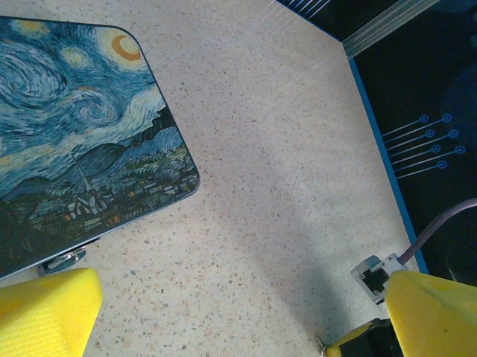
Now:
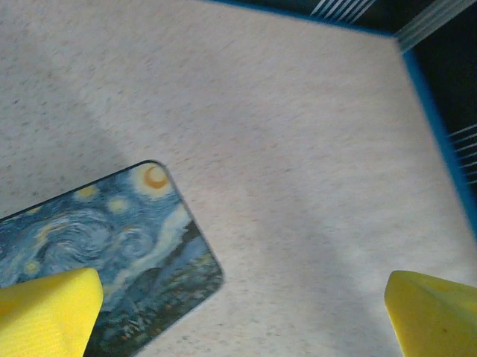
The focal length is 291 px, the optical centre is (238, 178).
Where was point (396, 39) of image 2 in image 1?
[343, 45]
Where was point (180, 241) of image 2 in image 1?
[151, 124]
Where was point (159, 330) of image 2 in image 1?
[117, 220]
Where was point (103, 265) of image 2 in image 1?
[46, 119]
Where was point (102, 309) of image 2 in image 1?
[38, 174]
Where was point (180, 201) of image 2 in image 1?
[155, 83]
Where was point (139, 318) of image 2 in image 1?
[91, 198]
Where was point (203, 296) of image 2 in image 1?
[176, 193]
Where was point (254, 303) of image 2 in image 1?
[216, 245]
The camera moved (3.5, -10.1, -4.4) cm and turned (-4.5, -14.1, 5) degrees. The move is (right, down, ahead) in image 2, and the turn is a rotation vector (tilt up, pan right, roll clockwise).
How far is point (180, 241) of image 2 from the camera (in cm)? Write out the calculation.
Same point in image 1: (151, 124)
Lens distortion: small
Corrected for the turn = (151, 124) rotated by (4.5, 14.1, -5) degrees = (219, 107)
Shift in y = 107 - 241 = -134 px
Pixels from centre = 107 - 178 = -71 px
Depth = (focal length * move down - pixels from centre * move ahead) / shift = (291 * (-10.1) - (-71) * (-4.4)) / (-134) = (-2939.1 - 312.4) / (-134) = -3251.5 / (-134) = 24.3 cm
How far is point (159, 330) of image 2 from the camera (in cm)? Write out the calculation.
Same point in image 1: (117, 220)
Lens distortion: small
Corrected for the turn = (117, 220) rotated by (4.5, 14.1, -5) degrees = (198, 201)
Shift in y = 201 - 330 = -129 px
Pixels from centre = 201 - 178 = 23 px
Depth = (focal length * move down - pixels from centre * move ahead) / shift = (291 * (-10.1) - 23 * (-4.4)) / (-129) = (-2939.1 - (-101.2)) / (-129) = -2837.9 / (-129) = 22.0 cm
